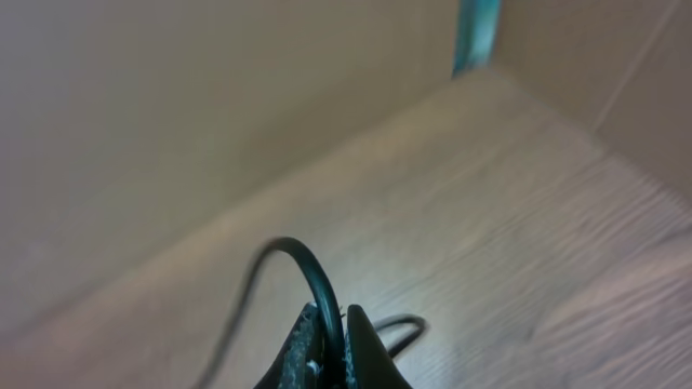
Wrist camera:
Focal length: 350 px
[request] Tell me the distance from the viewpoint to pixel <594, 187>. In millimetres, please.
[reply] 445 millimetres
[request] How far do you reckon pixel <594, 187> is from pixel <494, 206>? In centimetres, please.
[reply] 12.5 centimetres
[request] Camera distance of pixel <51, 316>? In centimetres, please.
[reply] 52.6 centimetres
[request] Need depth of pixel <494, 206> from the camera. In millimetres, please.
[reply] 461 millimetres
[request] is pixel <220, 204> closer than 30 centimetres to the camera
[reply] no
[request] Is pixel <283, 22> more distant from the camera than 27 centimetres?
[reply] yes
